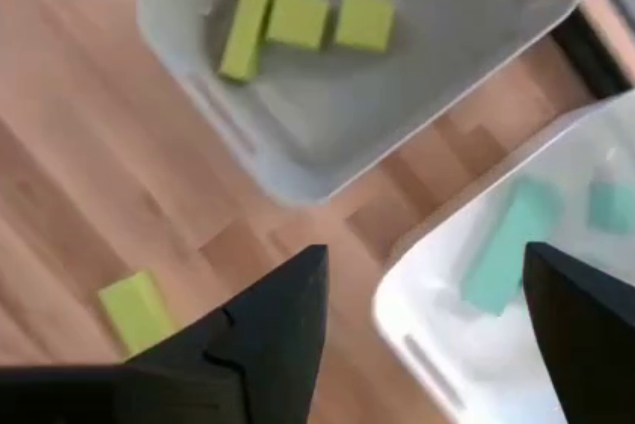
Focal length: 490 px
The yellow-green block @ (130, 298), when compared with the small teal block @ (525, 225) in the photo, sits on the left.
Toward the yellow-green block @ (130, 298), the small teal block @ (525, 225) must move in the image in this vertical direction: down.
